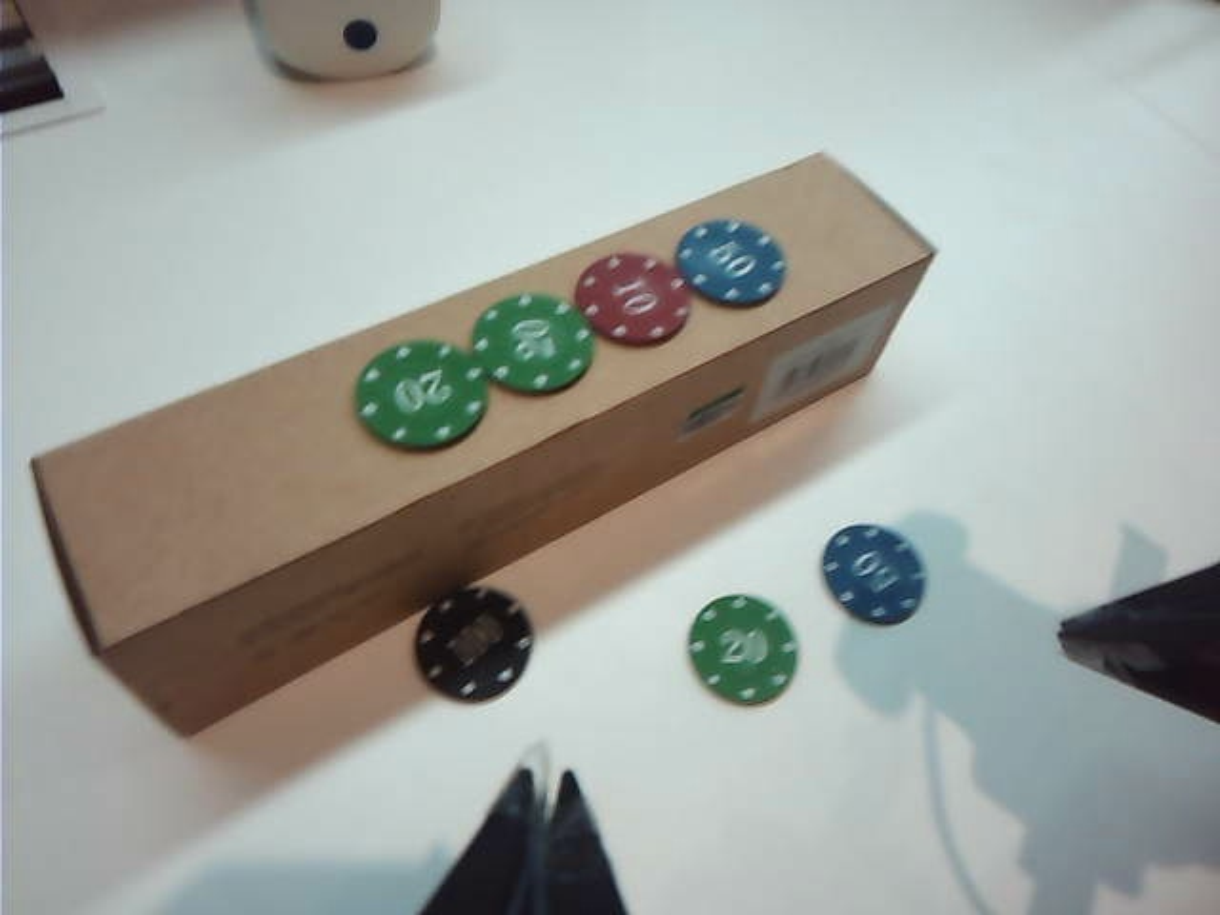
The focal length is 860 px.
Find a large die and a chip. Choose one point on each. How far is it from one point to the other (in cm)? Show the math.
Large die: at (332, 39), depth ≈ 40.4 cm
Chip: at (744, 643), depth ≈ 29.7 cm
Offset in the image plane ≈ 31.3 cm
Depth offset = 40.4 − 29.7 = 10.7 cm
Distance = √(offset in the image plane² + depth offset²) = √(31.3² + 10.7²) = 33.1 cm
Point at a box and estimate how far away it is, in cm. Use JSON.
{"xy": [239, 534], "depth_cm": 22.7}
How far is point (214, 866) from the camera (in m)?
0.245
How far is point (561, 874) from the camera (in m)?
0.080
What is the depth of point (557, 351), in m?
0.268
